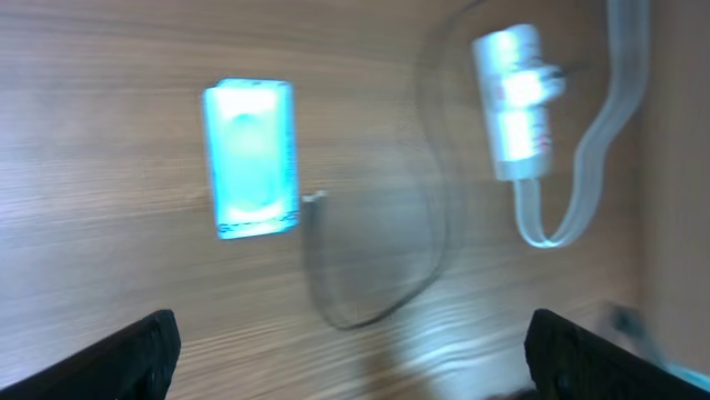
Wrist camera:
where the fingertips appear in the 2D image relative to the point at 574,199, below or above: below
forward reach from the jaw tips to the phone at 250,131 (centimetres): 27.4
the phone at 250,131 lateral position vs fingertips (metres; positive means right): -0.103
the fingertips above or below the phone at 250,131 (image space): below
